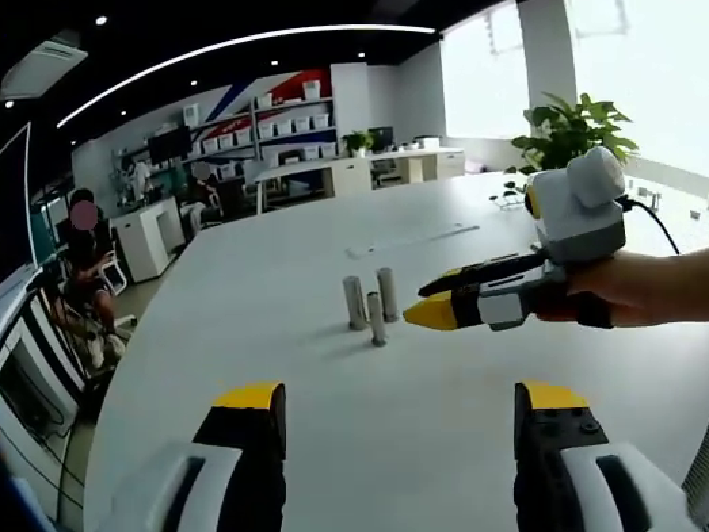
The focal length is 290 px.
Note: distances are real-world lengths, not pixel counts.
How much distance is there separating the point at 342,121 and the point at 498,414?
5404mm

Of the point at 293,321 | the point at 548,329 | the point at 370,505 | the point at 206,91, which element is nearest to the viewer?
the point at 370,505

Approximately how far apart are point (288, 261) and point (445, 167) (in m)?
2.987

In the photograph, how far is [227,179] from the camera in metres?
4.629

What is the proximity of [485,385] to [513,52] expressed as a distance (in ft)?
11.723

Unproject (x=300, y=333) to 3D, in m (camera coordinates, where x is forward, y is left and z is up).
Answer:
(0.350, 0.069, -0.084)

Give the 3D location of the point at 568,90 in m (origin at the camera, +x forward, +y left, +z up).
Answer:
(1.657, -1.842, 1.593)

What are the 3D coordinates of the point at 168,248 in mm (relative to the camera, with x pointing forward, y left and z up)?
(3163, 2428, 210)

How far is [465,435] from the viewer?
18.7 centimetres

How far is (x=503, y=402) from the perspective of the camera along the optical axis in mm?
204

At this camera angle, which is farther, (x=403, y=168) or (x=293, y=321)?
(x=403, y=168)

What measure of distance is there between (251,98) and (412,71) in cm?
296.4

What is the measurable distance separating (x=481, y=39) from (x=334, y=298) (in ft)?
12.969

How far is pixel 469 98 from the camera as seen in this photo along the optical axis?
10.491 feet

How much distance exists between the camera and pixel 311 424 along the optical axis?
225 mm

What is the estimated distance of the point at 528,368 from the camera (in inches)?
9.04

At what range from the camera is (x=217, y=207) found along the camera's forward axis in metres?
4.002

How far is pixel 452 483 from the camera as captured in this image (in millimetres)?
152

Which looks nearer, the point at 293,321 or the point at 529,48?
the point at 293,321

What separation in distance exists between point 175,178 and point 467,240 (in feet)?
12.972

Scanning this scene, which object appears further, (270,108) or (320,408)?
(270,108)

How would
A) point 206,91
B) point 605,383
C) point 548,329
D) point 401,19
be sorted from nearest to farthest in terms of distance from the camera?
point 605,383, point 548,329, point 401,19, point 206,91

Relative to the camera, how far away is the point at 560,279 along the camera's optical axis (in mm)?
157
